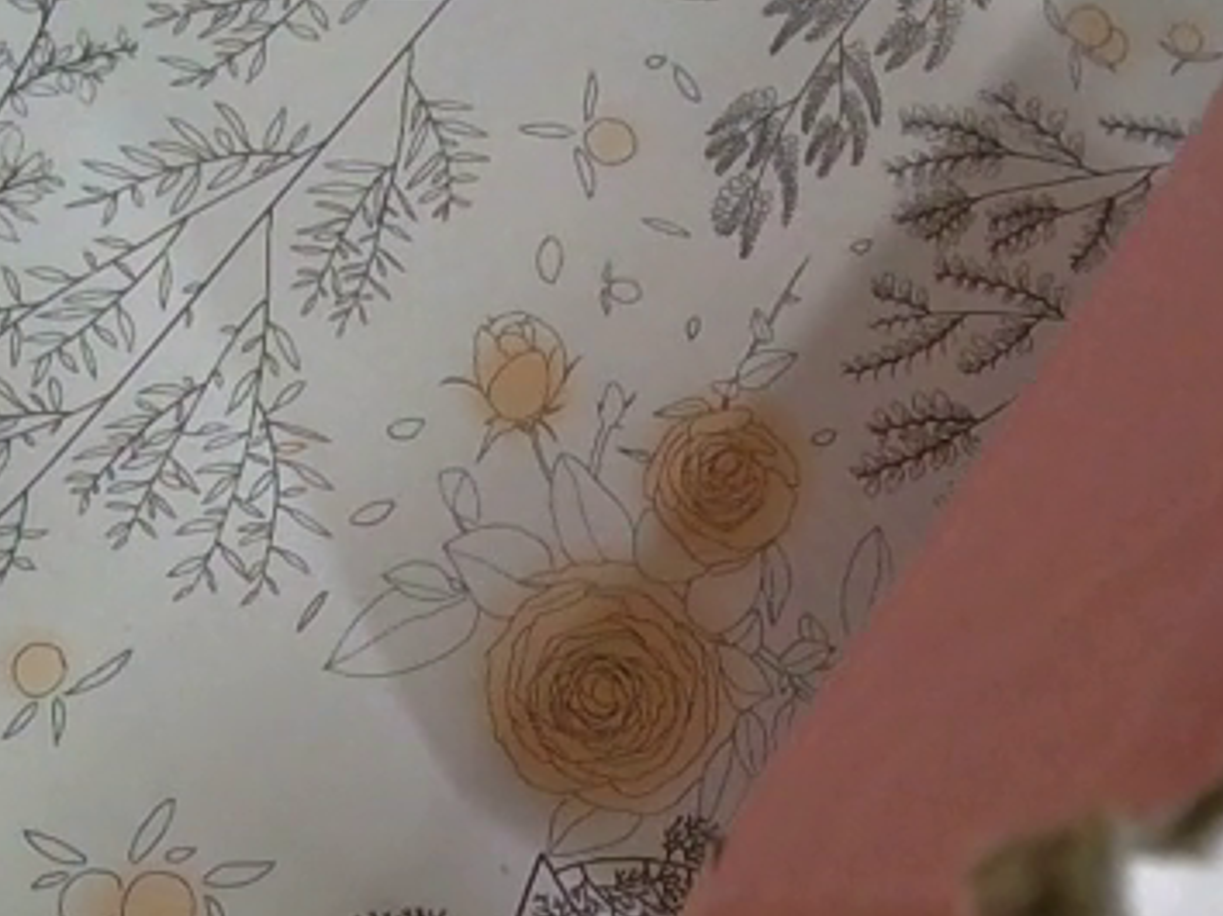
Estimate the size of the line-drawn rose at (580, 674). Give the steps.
Real size ≈ 3.9 cm
Edges: (510, 625), (704, 763)
Size in pixels = √((704 - 510)² + (763 - 625)²) = 238 px
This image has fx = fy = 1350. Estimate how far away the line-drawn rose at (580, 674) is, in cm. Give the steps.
Depth = focal length · real size / size in pixels = 1350 · 3.9 / 238 = 22.1 cm
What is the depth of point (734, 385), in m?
0.24
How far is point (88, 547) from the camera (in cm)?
21.4
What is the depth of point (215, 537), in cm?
21.7
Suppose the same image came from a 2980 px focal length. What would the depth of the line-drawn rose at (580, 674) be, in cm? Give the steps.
Depth = focal length · real size / size in pixels = 2980 · 3.9 / 238 = 48.8 cm
